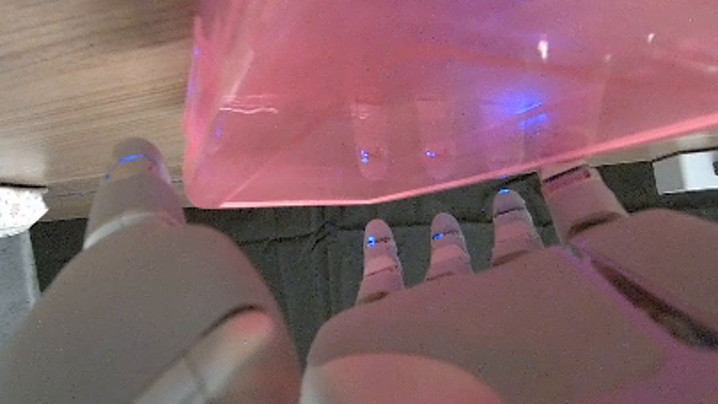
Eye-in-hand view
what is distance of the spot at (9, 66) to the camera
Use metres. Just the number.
0.156
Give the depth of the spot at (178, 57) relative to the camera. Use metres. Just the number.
0.163
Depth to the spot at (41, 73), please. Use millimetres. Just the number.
165
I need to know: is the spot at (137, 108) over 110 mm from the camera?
yes
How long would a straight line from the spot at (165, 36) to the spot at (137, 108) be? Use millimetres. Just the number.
91
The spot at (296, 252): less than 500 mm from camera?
no
